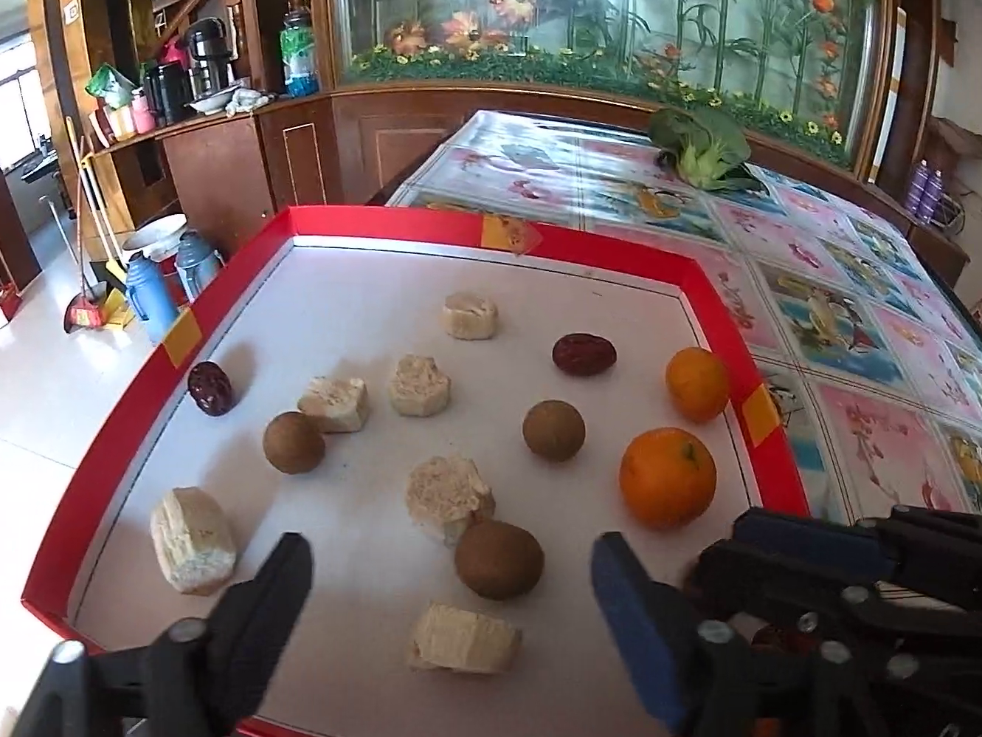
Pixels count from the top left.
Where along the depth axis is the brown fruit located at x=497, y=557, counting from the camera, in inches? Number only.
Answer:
4.8
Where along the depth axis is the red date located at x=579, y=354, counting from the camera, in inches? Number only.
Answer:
7.3
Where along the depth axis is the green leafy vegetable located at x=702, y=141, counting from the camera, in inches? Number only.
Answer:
14.8
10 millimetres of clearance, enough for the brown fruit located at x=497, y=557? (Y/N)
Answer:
N
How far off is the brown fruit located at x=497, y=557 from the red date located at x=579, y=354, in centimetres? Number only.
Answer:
10.2
